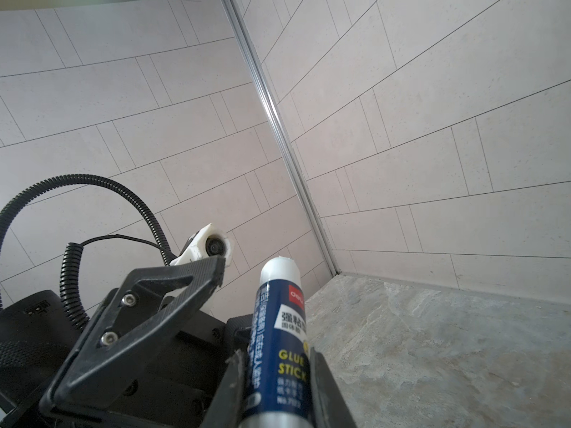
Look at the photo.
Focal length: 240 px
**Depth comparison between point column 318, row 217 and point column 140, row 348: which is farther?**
Point column 318, row 217.

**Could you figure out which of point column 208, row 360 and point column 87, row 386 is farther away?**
Point column 208, row 360.

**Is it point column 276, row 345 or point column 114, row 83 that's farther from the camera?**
Point column 114, row 83.

